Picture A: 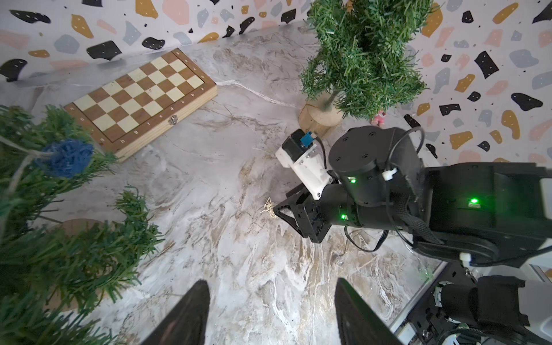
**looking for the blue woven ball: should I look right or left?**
left

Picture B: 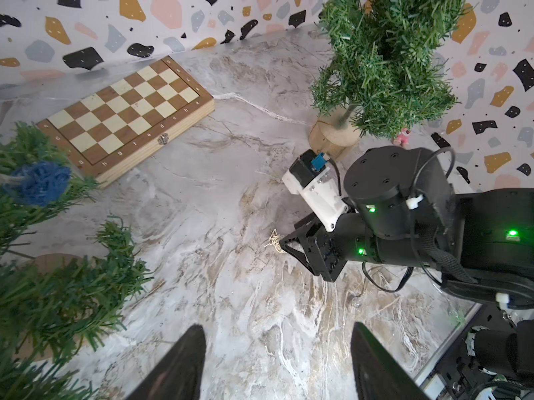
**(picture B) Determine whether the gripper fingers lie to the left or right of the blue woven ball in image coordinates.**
right

